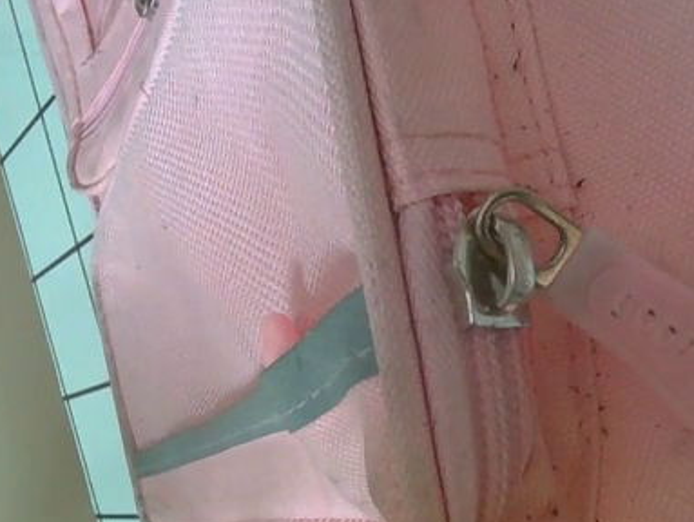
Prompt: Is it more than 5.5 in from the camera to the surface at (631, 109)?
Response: no

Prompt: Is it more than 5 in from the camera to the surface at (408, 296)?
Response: no

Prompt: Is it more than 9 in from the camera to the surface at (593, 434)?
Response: no

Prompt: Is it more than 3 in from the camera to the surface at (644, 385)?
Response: yes

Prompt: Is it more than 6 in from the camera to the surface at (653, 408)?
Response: no

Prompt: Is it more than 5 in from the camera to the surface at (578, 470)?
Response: no

